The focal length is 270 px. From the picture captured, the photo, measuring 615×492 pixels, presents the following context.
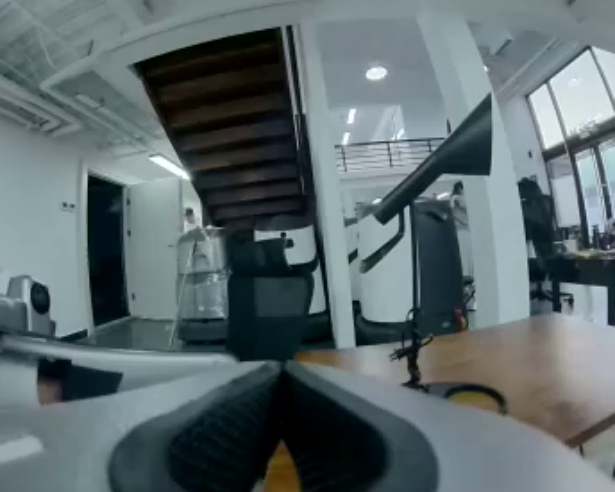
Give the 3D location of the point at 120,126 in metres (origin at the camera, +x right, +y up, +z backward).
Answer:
(-2.048, 1.311, -2.407)

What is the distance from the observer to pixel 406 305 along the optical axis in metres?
1.739

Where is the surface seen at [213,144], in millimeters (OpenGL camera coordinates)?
(-918, 1004, -2448)

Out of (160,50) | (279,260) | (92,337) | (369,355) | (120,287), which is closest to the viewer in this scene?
(369,355)

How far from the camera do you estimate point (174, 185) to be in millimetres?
3457

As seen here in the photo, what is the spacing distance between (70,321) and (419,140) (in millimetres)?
8255

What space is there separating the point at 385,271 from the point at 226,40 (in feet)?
7.119

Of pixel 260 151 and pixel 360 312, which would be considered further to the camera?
pixel 260 151

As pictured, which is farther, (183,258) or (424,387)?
(183,258)

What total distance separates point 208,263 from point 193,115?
1.421 meters

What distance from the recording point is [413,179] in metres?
0.494

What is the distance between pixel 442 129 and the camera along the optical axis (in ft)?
22.114

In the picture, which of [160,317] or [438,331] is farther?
[160,317]

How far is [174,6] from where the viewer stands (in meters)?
1.365

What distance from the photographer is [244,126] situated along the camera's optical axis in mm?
2435

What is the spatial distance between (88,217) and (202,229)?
5.907 ft

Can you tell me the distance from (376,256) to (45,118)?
3259mm

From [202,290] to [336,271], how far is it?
4.476 ft

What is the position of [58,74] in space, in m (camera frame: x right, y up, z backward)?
(-1.952, 1.343, -1.378)

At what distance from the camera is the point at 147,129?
274.3 cm

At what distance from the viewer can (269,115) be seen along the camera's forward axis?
92.83 inches

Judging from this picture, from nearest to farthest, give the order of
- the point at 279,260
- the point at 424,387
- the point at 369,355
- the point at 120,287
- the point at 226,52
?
the point at 424,387, the point at 369,355, the point at 279,260, the point at 226,52, the point at 120,287

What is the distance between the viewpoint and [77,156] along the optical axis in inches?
97.24
